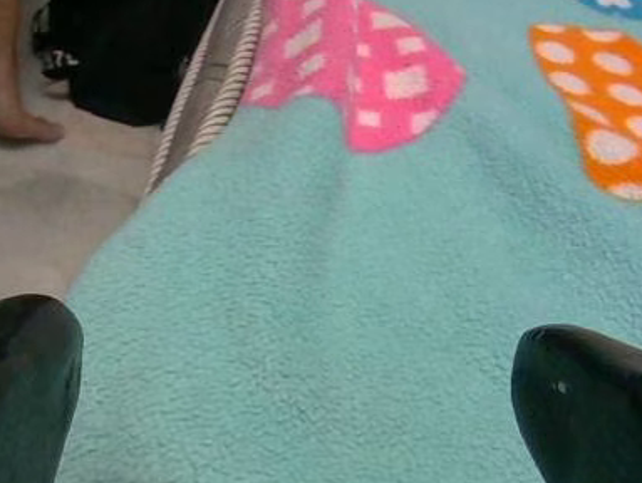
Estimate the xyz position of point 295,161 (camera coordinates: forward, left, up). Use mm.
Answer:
(228, 9, 26)

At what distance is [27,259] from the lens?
2.498 feet

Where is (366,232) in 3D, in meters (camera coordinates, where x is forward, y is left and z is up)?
(0.223, -0.014, 0.003)

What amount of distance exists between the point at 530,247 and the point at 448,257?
31 millimetres

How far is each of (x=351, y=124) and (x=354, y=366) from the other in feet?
0.369

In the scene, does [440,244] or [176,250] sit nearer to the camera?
[176,250]

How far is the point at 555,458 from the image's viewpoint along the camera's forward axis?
0.093 metres

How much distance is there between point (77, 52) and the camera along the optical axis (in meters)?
0.908

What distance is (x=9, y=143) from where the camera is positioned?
87.2cm

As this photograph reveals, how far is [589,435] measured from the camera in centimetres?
8.4

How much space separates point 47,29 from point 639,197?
0.880 metres

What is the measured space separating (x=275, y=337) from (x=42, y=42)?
91.5cm

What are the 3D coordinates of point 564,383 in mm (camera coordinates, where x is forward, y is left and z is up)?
(91, -31, -19)

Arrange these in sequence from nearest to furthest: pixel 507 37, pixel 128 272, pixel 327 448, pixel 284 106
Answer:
pixel 327 448, pixel 128 272, pixel 284 106, pixel 507 37

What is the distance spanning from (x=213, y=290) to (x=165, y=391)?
1.31 inches

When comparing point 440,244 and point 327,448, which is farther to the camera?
point 440,244

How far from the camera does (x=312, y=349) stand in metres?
0.181

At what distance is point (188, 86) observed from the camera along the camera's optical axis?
1.224 feet

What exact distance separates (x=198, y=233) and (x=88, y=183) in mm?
707

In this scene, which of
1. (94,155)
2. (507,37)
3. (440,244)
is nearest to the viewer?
(440,244)

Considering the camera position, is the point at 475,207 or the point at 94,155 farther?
the point at 94,155

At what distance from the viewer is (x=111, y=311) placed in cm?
17.4

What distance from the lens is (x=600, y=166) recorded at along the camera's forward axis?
275 mm
